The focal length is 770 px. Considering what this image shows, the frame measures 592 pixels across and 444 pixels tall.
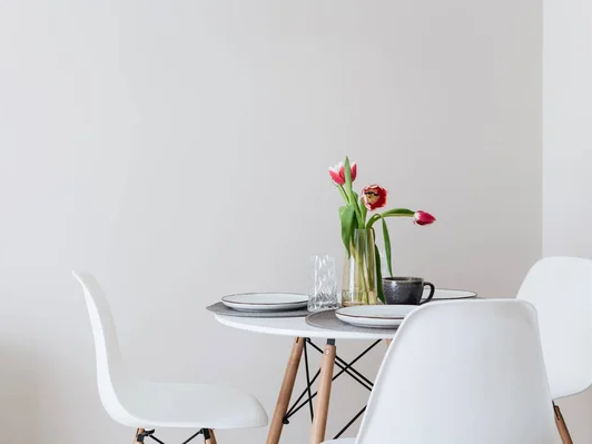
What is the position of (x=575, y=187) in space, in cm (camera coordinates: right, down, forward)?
(112, -14, 307)

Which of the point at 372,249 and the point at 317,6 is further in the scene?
the point at 317,6

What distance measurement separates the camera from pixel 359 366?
306 cm

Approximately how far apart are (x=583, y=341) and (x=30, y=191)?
1.94m

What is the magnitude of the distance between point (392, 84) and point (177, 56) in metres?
0.87

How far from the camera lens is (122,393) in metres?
2.12

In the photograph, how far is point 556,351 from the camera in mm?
2418

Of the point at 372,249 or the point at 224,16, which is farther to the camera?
the point at 224,16

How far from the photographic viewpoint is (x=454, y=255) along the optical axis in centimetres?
318

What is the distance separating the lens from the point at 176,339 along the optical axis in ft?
9.43

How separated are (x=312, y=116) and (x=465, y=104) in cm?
68

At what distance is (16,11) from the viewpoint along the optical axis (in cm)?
275

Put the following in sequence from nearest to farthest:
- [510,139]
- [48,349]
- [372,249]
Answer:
[372,249], [48,349], [510,139]

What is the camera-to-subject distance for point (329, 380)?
1.87m

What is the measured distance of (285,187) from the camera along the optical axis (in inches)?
118

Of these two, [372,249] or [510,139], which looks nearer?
[372,249]

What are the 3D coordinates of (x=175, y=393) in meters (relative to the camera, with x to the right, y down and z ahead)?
(-0.35, 0.50, 2.23)

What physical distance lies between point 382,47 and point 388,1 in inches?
7.5

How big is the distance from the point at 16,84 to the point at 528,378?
2116 mm

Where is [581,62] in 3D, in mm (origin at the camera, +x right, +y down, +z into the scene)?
(1135, -633, 3034)

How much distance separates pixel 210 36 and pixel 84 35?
1.53 ft

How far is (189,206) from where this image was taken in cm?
290

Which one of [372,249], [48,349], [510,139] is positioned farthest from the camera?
[510,139]
